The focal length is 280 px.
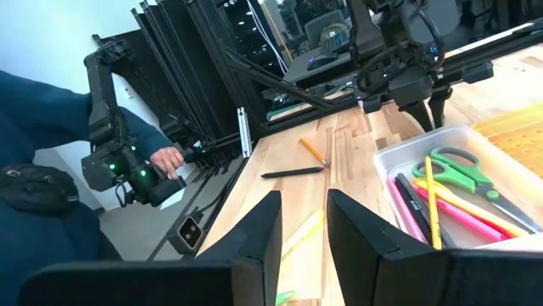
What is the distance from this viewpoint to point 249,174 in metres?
0.639

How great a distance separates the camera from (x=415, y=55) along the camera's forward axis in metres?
0.357

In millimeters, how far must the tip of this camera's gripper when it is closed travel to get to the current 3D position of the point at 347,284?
37

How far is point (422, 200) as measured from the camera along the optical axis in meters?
0.338

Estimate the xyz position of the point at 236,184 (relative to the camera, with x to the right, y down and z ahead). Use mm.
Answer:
(-95, 69, 628)

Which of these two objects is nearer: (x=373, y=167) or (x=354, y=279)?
(x=354, y=279)

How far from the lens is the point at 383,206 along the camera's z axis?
368 mm

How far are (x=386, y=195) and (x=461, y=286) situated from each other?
0.367 m

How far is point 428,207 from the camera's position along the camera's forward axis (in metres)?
0.319

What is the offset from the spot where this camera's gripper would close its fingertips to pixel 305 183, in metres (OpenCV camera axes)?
(0.041, 0.035, 0.393)

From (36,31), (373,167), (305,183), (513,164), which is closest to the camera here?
(513,164)

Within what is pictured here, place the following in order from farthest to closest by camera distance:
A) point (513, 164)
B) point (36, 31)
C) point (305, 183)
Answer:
point (36, 31)
point (305, 183)
point (513, 164)

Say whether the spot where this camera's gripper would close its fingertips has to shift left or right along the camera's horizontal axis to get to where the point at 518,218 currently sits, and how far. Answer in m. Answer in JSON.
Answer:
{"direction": "right", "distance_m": 0.221}

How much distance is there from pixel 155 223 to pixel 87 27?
2229mm

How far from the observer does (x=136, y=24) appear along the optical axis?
3.027 m

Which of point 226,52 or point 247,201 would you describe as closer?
point 247,201

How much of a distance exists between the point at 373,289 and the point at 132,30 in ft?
12.021

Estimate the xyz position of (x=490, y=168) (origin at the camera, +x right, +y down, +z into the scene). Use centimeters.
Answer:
(25.6, 1.8, 32.7)

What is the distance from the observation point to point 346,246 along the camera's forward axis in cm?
7.9

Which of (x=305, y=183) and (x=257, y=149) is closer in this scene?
(x=305, y=183)

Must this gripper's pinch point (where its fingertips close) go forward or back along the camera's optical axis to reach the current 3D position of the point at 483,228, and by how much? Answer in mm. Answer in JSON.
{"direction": "forward", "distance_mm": 154}

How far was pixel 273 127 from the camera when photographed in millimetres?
829

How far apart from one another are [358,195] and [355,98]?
39.5cm

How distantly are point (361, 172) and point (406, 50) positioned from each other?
19.6 cm

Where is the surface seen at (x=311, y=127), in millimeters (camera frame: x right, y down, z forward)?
(91, -71, 739)

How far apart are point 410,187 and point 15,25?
405.9 centimetres

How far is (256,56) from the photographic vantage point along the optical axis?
3.682 metres
